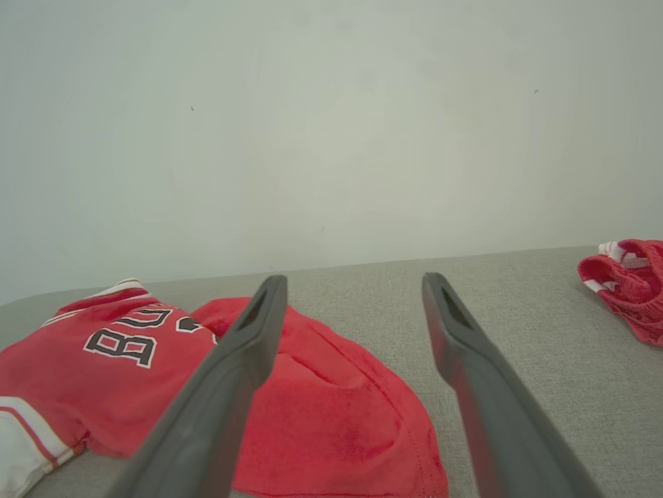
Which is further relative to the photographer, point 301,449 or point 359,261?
point 359,261

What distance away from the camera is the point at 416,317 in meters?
0.329

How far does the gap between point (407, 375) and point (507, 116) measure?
47.8 centimetres

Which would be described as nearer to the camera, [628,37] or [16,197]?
[628,37]

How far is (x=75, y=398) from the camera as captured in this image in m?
0.265

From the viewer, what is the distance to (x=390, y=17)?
1.722ft

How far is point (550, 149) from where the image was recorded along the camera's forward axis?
542 millimetres

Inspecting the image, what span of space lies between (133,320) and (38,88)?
0.608 metres

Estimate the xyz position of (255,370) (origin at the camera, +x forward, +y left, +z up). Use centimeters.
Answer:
(8.4, 1.9, -3.0)

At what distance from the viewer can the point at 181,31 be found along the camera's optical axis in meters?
0.585

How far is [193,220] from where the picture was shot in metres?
0.700

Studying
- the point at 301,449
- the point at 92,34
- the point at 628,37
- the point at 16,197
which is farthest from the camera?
the point at 16,197

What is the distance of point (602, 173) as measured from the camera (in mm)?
537

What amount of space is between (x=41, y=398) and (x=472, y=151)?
618 mm

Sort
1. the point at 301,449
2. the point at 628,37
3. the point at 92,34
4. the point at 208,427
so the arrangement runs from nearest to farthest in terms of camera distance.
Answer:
the point at 208,427 → the point at 301,449 → the point at 628,37 → the point at 92,34

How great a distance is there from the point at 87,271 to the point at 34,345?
56.0cm

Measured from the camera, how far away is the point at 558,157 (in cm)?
54.3

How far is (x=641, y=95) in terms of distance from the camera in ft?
1.605

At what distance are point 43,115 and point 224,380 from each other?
83.5 centimetres

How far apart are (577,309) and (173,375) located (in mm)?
358

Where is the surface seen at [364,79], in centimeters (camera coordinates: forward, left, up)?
(56.1, -5.5, 27.0)

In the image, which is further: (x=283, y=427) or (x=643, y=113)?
(x=643, y=113)

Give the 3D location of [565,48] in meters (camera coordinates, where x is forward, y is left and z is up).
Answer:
(0.492, -0.353, 0.303)
